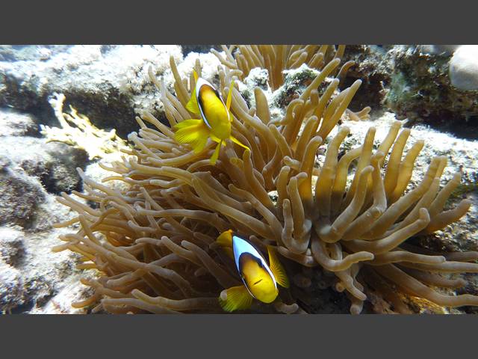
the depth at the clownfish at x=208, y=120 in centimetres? 35.5
